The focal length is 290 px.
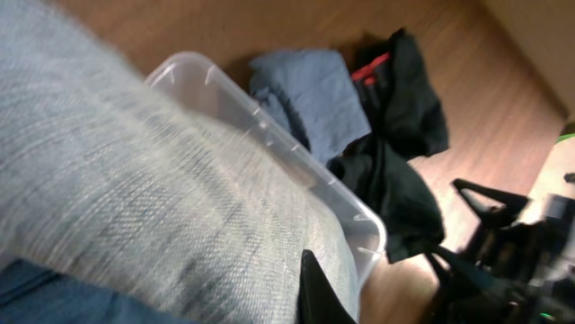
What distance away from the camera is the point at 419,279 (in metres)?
0.46

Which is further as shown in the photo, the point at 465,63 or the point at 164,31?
the point at 465,63

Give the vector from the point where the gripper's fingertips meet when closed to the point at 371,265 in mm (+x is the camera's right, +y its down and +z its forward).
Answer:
(83, 70, 198)

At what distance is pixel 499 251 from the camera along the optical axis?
33.3cm

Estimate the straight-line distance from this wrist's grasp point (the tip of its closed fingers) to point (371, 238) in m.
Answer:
0.24

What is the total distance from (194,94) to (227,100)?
0.04 meters

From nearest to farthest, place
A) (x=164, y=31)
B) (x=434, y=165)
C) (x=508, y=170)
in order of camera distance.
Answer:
(x=164, y=31) < (x=434, y=165) < (x=508, y=170)

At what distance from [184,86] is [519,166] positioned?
66.0cm

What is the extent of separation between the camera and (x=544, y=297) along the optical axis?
285 millimetres

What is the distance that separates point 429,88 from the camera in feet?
1.50

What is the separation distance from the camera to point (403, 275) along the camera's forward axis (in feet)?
1.49

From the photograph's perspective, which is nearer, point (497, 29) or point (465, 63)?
point (465, 63)

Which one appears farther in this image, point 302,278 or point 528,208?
point 528,208

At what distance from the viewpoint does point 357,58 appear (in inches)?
19.39

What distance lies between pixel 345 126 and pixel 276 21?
7.97 inches

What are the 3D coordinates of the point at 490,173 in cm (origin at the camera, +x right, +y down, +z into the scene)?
(39.1, 2.0, 56.4)

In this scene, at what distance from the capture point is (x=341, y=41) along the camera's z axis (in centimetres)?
48.9

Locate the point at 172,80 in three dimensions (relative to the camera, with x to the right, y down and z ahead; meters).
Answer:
(-0.107, -0.076, 0.267)

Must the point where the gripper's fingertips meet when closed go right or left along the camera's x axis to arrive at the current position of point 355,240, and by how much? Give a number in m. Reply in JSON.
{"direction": "right", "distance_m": 0.074}

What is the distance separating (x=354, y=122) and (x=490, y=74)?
16.12 inches

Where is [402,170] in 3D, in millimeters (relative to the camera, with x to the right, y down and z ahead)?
(170, 11, 437)

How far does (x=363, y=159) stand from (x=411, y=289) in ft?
0.73

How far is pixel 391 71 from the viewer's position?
43.6 centimetres

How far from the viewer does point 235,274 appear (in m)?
0.08

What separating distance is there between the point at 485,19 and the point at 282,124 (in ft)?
1.89

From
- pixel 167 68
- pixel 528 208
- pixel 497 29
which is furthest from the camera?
pixel 497 29

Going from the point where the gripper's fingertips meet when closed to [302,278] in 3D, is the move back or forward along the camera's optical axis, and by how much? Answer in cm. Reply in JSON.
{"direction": "back", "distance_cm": 2.1}
